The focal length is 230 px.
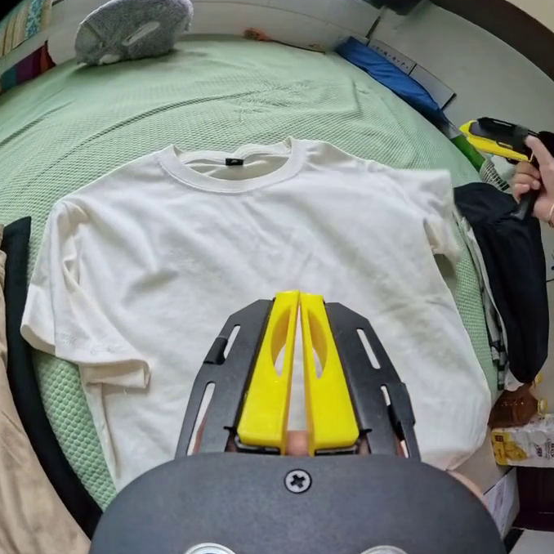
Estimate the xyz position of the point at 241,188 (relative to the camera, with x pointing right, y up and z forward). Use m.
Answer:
(-0.052, 0.128, 0.320)

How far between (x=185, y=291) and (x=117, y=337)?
95mm

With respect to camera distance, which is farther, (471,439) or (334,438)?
(471,439)

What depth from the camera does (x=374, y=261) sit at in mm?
326

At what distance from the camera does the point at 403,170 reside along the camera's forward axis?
1.553 ft

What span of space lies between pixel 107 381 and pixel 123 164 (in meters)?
0.322

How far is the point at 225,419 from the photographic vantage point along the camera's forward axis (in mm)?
62

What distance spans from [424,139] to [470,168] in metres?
0.320

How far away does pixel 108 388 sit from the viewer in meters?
0.184

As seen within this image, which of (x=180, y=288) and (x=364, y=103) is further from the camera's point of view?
(x=364, y=103)

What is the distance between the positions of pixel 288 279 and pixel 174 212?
179mm

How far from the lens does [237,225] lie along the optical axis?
0.988 ft

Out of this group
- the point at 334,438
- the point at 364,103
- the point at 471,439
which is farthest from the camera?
the point at 364,103

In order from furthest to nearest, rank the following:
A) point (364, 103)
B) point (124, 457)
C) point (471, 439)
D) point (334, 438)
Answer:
point (364, 103) → point (471, 439) → point (124, 457) → point (334, 438)

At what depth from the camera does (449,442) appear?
8.98 inches

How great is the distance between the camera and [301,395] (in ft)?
0.760

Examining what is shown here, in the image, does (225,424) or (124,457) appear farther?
(124,457)

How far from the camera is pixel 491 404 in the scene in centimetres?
28.7

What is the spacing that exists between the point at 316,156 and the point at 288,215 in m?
0.159

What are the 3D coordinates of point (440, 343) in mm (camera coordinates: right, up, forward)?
(258, -100, 294)

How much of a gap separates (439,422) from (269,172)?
18.52 inches

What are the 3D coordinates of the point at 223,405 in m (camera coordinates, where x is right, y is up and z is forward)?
(-0.018, -0.041, 0.066)

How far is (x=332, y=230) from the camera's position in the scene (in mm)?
333
